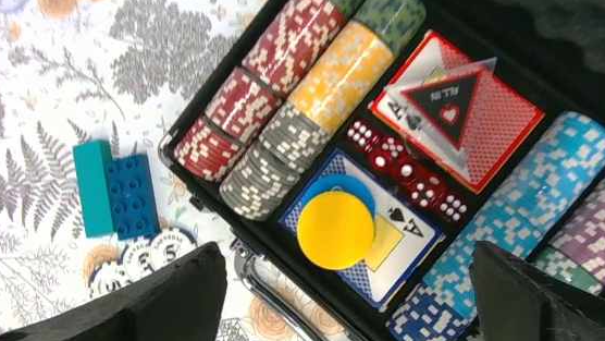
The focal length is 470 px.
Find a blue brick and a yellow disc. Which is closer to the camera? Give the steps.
Blue brick: at (133, 203), depth ≈ 36.1 cm
Yellow disc: at (334, 220), depth ≈ 30.1 cm
Depths: 30.1 < 36.1
Closer to the camera: yellow disc
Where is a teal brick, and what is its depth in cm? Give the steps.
Position in the image: (90, 151)
Edge pixels: (90, 141), (104, 236)
Apparent size = √((104 − 90)² + (236 − 141)²) = 96 px
True size ≈ 7.6 cm
Distance from the camera = focal length × true size ÷ apparent size = 470 × 7.6 ÷ 96 = 37.2 cm
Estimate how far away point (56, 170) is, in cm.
38.9
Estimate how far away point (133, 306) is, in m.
0.090
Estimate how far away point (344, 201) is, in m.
0.301
